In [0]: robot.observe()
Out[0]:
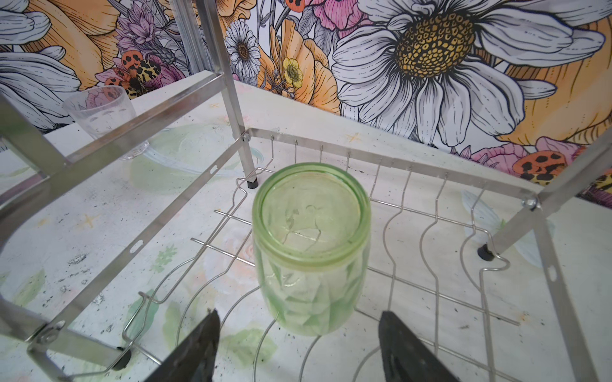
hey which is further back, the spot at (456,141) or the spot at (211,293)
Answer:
Probably the spot at (456,141).
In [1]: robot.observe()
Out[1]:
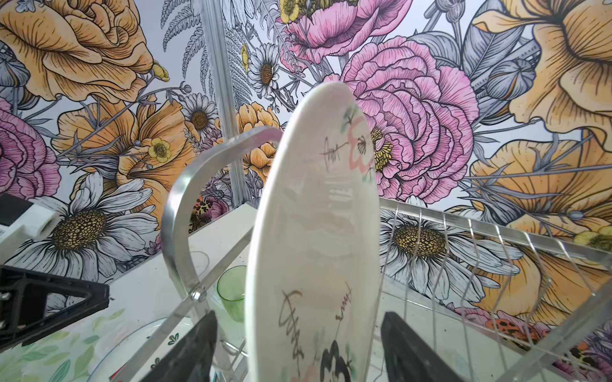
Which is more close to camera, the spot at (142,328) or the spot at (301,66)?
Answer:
Closer: the spot at (142,328)
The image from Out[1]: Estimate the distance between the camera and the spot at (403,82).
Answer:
Around 0.394 m.
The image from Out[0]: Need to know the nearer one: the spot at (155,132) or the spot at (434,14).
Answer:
the spot at (155,132)
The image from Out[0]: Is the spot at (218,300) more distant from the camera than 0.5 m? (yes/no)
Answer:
no
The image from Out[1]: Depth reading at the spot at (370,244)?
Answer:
Roughly 0.207 m.
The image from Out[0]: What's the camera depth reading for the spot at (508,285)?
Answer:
Its depth is about 0.225 m.
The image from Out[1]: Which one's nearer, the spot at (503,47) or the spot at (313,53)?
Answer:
I'd say the spot at (503,47).
